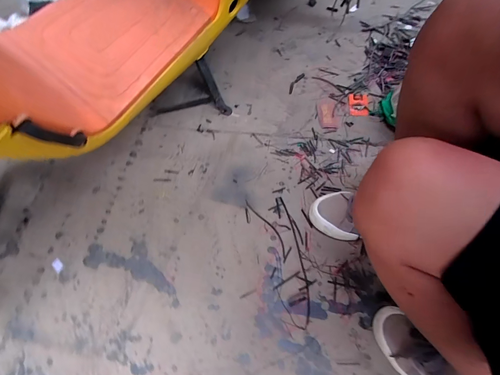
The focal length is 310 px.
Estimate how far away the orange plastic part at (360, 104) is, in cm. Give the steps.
Endpoints: (358, 93), (358, 116)
Actual span ≈ 6.2 cm
Span in pixels = 116 - 93 = 23 px
Depth = focal length × actual span / span in pixels = 310 × 6.2 / 23 = 83.6 cm
